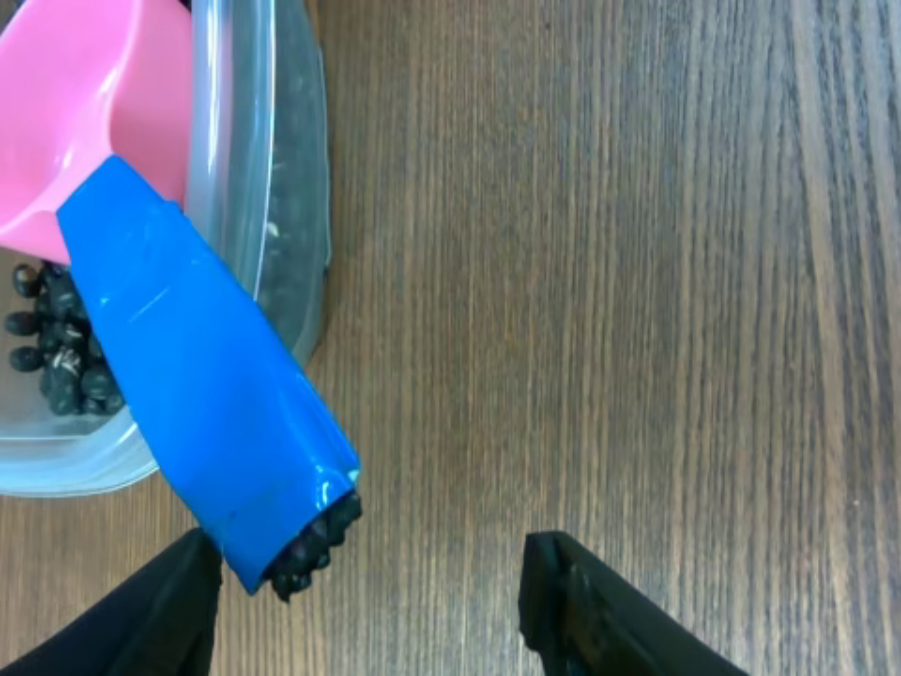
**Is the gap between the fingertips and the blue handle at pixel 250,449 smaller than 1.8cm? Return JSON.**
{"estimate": false}

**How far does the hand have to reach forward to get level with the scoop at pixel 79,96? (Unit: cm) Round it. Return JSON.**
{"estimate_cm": 9}

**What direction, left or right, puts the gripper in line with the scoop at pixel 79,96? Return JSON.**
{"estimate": "left"}

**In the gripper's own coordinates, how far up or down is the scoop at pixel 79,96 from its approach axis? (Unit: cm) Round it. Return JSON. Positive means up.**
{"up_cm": 6}

